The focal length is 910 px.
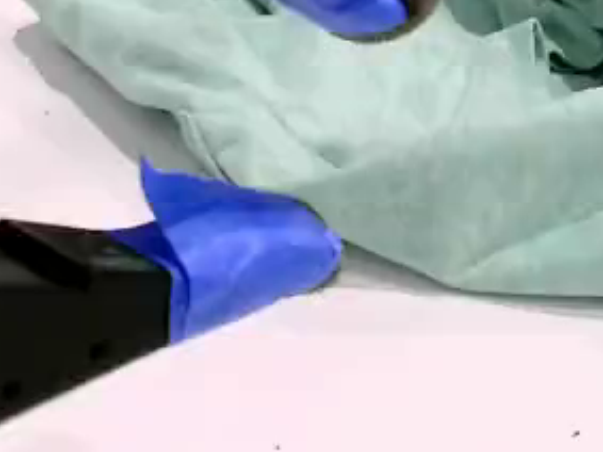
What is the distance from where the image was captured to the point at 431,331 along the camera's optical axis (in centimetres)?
20.3

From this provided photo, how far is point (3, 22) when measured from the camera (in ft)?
1.059

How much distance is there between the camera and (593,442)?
0.177m

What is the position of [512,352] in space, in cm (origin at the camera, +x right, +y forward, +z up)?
(4.7, 19.7, -3.1)

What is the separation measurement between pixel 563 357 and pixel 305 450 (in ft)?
0.201

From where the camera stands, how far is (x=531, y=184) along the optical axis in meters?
0.199

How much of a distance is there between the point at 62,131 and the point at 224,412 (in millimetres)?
119

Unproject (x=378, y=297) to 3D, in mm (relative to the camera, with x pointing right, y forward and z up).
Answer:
(18, 212, -18)

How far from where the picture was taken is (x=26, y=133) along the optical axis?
269 millimetres

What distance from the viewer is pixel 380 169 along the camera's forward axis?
0.660ft

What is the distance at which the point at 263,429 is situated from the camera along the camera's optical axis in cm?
18.4

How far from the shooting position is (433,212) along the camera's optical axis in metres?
0.202

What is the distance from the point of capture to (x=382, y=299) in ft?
0.695

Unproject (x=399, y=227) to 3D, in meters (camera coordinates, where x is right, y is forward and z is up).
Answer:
(0.022, 0.206, 0.000)
